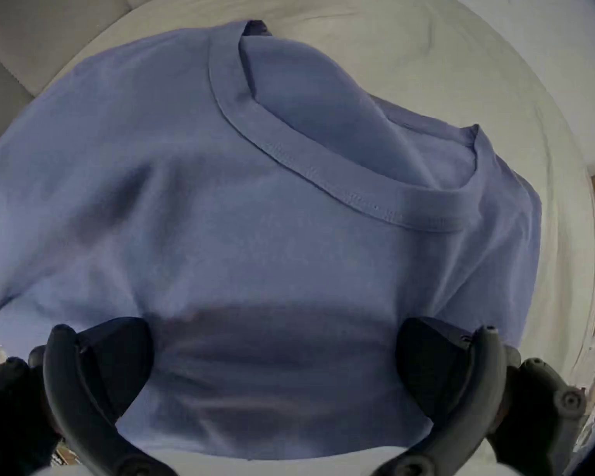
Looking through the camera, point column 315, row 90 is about 10 cm away.
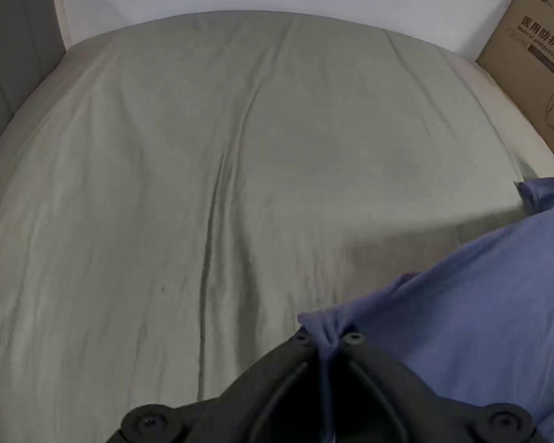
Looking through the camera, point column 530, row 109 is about 47 cm away.
